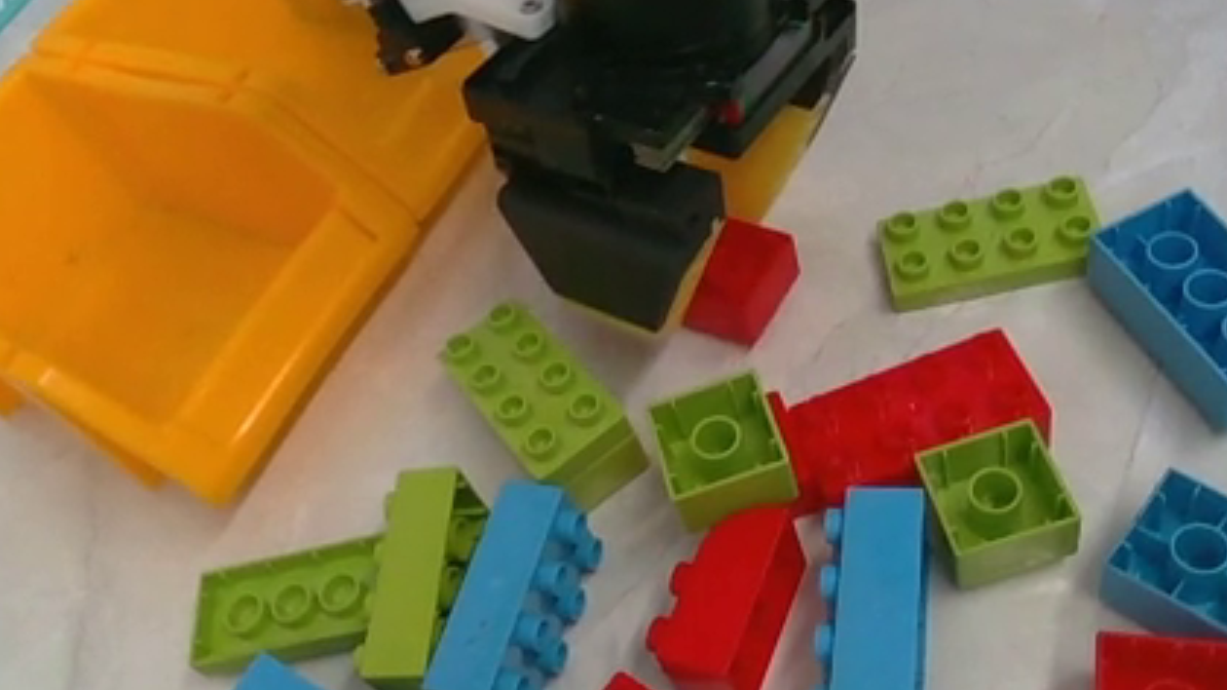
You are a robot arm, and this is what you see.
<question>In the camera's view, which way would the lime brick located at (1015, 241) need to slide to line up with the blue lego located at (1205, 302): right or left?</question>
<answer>Right</answer>
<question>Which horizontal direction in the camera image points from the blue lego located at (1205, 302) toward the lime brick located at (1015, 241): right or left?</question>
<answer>Left</answer>
